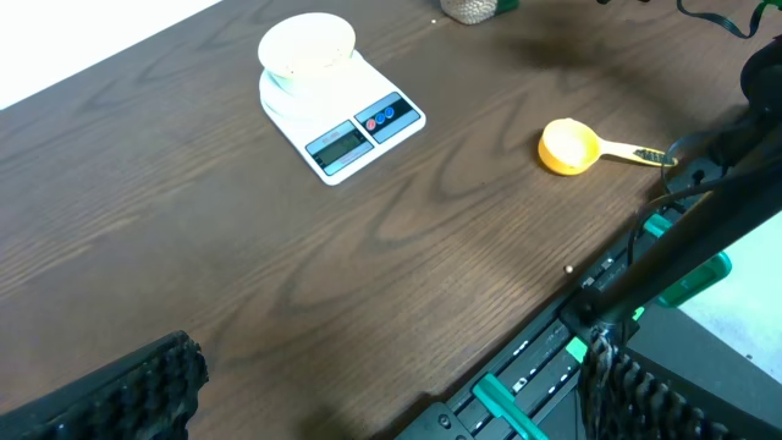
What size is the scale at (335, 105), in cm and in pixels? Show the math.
Real span ≈ 21.8 cm
Edges: (272, 27), (380, 156)
Span in pixels = √((380 − 272)² + (156 − 27)²) = 168 px
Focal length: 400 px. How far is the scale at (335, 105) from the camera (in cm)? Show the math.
Depth = focal length × real span / span in pixels = 400 × 21.8 / 168 = 51.9 cm
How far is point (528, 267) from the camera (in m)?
0.402
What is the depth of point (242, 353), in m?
0.385
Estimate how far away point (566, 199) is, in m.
0.437
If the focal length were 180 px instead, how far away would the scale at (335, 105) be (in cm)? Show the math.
Depth = focal length × real span / span in pixels = 180 × 21.8 / 168 = 23.4 cm
